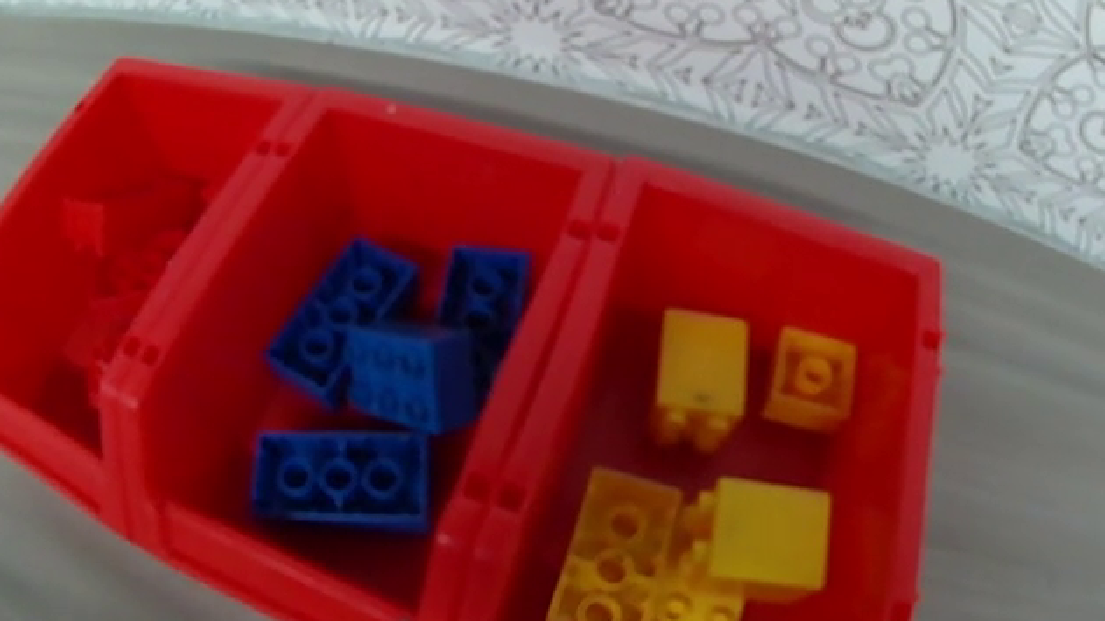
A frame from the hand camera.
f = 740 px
If you stood in front of the camera, facing it, which way, right or left, would you turn your head to look straight at the bright red three-compartment plastic bin at x=139, y=394? Format: JSON Answer: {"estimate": "right"}
If the yellow brick at x=703, y=361 were used as a stand-in for the size of the bright red three-compartment plastic bin at x=139, y=394, would that overestimate or underestimate the size of the bright red three-compartment plastic bin at x=139, y=394? Format: JSON Answer: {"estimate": "underestimate"}
With the camera turned upside down around its lens axis, which side of the yellow brick at x=703, y=361 would the small blue studded plastic brick at x=366, y=286 be on, left or right? Format: JSON Answer: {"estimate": "right"}
Someone behind the camera is looking at the small blue studded plastic brick at x=366, y=286. Which way should they turn their head to see the yellow brick at x=703, y=361, left or right? Format: JSON Answer: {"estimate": "right"}
